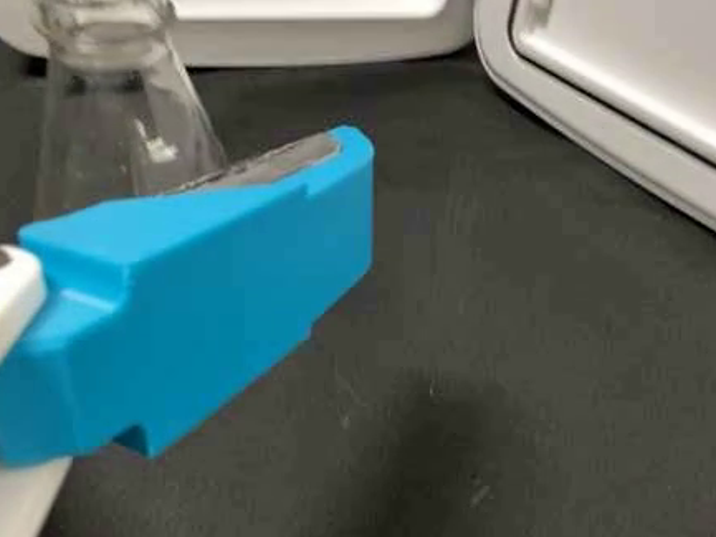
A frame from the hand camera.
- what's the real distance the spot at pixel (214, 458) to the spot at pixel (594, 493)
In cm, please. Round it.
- Estimated: 12 cm.
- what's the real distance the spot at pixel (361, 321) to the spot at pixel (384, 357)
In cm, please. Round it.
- Estimated: 2 cm.
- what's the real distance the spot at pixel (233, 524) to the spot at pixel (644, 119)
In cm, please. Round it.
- Estimated: 24 cm.
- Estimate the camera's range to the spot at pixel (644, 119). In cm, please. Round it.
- It's roughly 32 cm from the lens.
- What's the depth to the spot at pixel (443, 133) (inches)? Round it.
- It's 14 in away.
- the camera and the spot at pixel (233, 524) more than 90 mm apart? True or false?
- true
